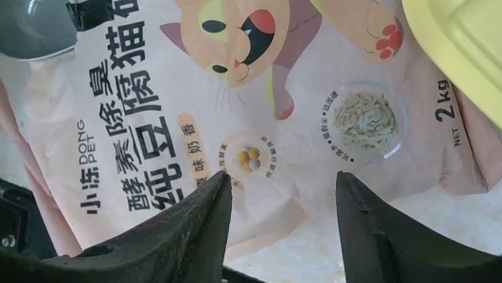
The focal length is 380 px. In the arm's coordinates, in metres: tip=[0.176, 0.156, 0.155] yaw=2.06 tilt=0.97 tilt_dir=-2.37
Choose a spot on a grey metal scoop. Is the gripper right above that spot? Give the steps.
Grey metal scoop: at (31, 24)
Going straight down, the gripper lands at: (340, 166)
Gap right in the picture ≈ -0.210 m
Gap up in the picture ≈ 0.096 m
Picture right, in the arm's axes = (cos(yaw), sin(yaw)) = (cos(2.06), sin(2.06)) = (-0.470, 0.883)
Picture up, in the arm's axes = (-sin(yaw), cos(yaw)) = (-0.883, -0.470)
Move = gap right × picture right + gap up × picture up = -0.210 × (-0.470, 0.883) + 0.096 × (-0.883, -0.470) = (0.014, -0.231) m
New position = tip + move = (0.176, 0.156) + (0.014, -0.231) = (0.190, -0.075) m
Distance to move = √(0.014² + (-0.231)²) = 0.231 m
Lined up (within 0.02 m)? 0.231 ≥ 0.02, so no
